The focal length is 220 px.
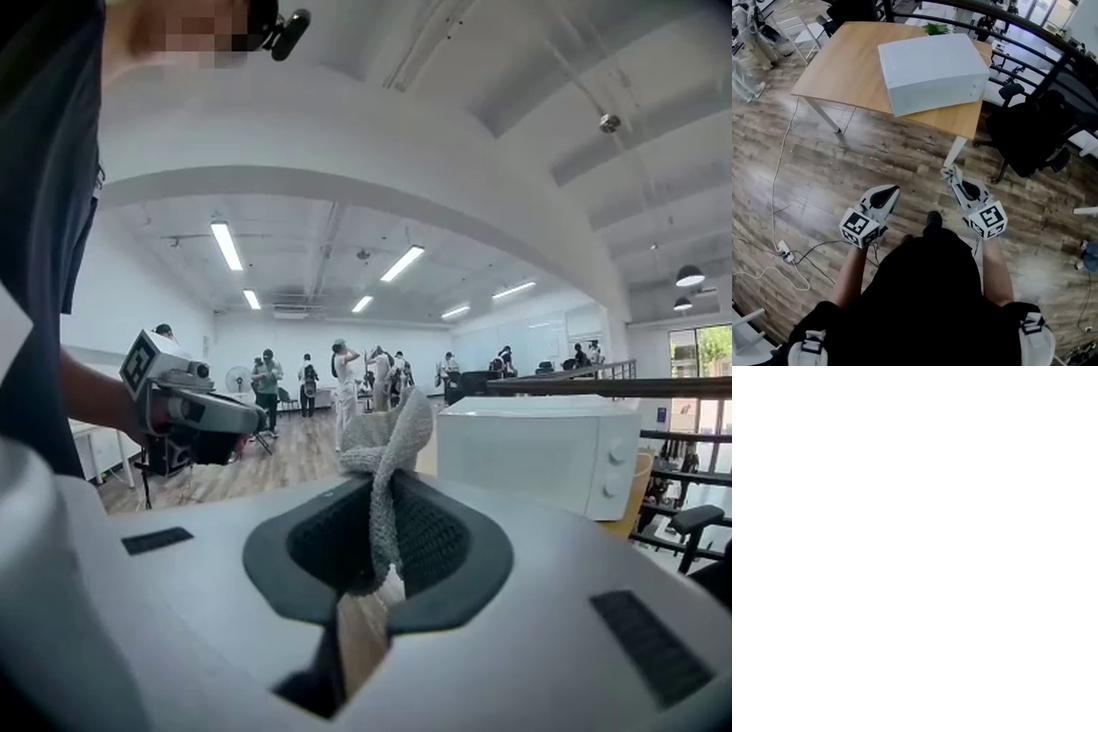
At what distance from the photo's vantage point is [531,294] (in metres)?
4.615

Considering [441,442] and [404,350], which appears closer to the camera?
[441,442]

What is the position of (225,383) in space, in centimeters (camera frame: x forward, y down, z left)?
(566.4, 51.8, 401.7)

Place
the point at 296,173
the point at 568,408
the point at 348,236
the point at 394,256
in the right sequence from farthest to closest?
the point at 394,256, the point at 348,236, the point at 296,173, the point at 568,408

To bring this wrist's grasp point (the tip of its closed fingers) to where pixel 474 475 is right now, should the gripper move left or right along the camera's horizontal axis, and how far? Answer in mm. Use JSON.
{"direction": "right", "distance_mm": 243}

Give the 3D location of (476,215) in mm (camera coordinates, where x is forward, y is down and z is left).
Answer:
(1241, -1105, -783)

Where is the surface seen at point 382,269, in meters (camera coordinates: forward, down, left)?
(4.887, -2.320, -0.365)

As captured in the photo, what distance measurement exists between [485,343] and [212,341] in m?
7.834

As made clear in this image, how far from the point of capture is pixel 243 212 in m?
2.505

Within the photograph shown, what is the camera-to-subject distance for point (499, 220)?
4.336 ft

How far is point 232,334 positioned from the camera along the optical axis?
5747mm

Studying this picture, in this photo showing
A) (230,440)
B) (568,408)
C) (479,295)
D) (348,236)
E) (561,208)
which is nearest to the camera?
(230,440)

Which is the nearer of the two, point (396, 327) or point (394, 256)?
point (394, 256)

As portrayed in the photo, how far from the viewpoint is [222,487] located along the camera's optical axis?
1.946 m

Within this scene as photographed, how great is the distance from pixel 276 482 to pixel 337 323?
4.911m

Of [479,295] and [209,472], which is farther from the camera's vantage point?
[479,295]

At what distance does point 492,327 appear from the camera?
5.486 meters

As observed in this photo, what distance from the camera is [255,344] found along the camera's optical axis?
5900 mm

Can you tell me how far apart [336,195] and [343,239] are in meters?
2.950

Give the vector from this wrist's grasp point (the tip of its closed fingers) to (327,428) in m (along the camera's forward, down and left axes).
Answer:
(4.336, 1.253, 0.841)

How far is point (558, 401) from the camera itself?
443 millimetres

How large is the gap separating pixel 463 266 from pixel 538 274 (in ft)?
6.285

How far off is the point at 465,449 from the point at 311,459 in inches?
108.82

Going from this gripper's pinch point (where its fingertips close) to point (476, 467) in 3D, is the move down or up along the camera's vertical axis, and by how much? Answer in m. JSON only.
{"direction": "down", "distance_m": 0.187}

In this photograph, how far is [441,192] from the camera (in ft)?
3.779

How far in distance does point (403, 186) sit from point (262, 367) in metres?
3.622

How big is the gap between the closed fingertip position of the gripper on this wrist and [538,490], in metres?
0.491
